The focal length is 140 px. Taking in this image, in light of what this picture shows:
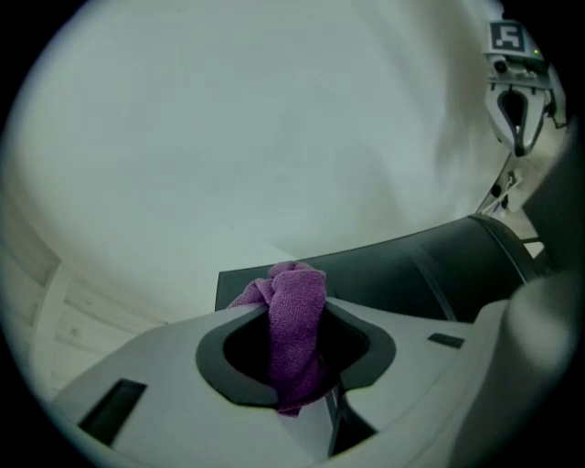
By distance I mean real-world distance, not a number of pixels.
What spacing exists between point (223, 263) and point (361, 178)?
40.8 centimetres

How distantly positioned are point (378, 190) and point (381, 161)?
0.071 metres

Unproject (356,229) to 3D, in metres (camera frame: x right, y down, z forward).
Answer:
(0.174, -0.008, 0.360)

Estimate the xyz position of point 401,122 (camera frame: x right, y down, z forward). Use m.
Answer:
(0.209, -0.212, 0.180)

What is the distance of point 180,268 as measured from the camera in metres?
0.346

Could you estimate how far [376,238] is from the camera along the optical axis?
15.61 inches

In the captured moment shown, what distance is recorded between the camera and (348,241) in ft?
1.268

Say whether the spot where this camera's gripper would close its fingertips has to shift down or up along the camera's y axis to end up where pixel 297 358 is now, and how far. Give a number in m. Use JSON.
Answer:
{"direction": "down", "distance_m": 0.029}

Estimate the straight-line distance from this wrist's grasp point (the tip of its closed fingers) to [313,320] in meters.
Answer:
0.029

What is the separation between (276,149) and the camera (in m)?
0.201

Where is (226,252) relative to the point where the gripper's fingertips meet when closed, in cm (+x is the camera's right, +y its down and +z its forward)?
(-18.1, -0.2, 22.6)

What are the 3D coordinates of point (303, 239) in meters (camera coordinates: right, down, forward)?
(0.029, 0.018, 0.353)

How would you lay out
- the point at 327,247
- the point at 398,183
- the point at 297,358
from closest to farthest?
the point at 297,358 → the point at 398,183 → the point at 327,247

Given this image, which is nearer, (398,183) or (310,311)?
(310,311)

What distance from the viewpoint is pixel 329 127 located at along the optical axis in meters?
0.188

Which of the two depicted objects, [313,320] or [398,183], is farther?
[398,183]

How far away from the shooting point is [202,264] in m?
0.351

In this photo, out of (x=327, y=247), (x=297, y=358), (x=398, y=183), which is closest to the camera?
(x=297, y=358)

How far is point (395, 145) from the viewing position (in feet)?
0.693

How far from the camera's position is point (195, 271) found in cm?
36.7

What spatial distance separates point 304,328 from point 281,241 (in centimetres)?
27.1

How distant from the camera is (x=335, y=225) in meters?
0.337

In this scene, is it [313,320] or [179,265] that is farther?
[179,265]

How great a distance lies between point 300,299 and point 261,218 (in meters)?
0.222

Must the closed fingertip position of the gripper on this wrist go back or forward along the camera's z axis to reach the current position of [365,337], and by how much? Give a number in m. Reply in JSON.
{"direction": "back", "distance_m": 0.057}
